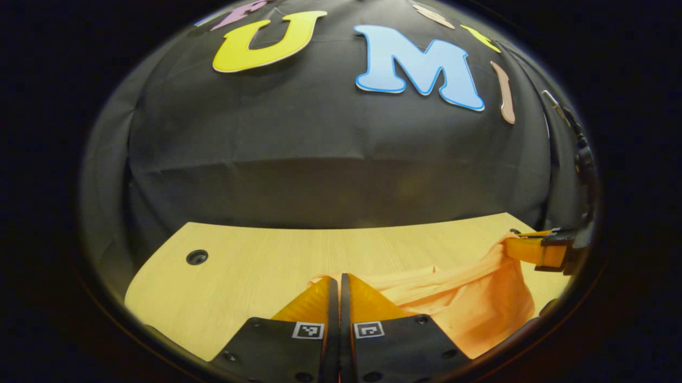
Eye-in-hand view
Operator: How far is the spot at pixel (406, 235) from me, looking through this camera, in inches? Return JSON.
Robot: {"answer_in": 15.2}
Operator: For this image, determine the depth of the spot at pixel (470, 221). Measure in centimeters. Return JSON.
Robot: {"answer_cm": 43.3}
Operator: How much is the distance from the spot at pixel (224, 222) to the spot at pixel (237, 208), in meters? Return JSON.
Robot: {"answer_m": 0.079}
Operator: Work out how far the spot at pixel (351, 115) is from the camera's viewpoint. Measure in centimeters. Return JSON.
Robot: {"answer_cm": 35.7}
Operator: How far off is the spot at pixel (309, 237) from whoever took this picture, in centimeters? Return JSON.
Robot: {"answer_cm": 37.6}
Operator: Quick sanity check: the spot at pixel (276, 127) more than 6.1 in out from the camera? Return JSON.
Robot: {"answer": true}
